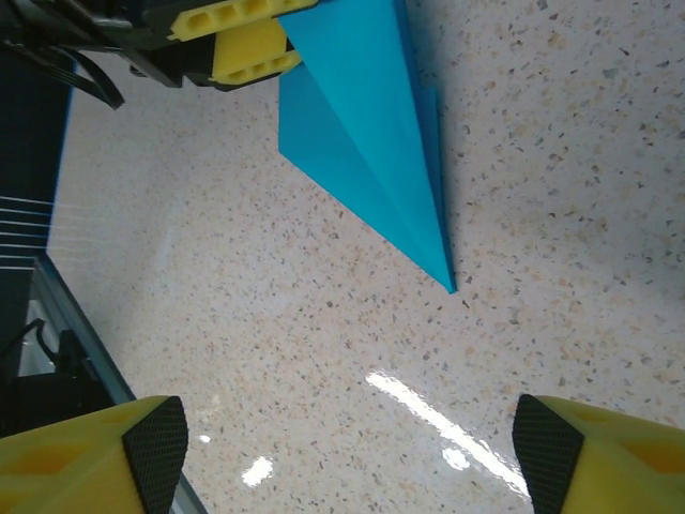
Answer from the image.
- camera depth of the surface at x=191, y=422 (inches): 13
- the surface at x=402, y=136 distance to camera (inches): 7
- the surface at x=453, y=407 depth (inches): 7
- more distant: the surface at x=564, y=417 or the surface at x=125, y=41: surface at x=125, y=41
